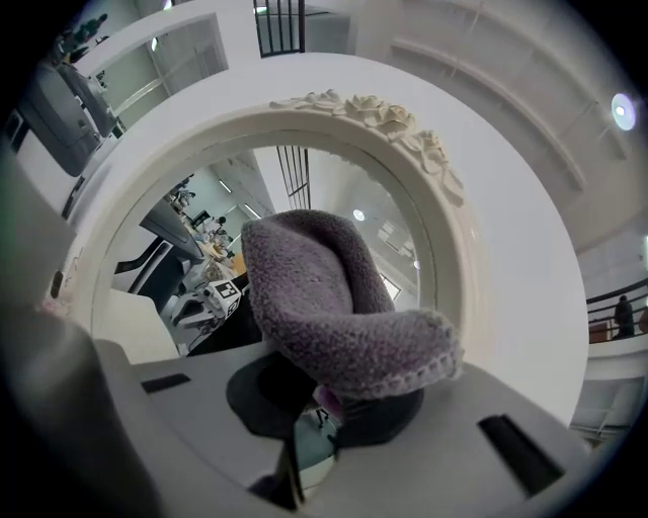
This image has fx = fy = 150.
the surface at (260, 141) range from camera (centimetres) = 21.4
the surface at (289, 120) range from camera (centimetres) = 18.6
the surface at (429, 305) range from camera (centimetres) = 13.1
